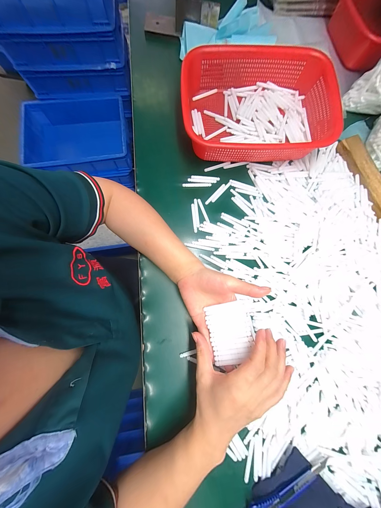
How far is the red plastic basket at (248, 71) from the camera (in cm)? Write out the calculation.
Opposite edges: (180, 103), (341, 103)
Actual span ≈ 32.0 cm
Apparent span = 341 - 180 = 161 px
Focal length ≈ 180 px
Distance = focal length * actual span / apparent span = 180 * 32.0 / 161 = 35.8 cm
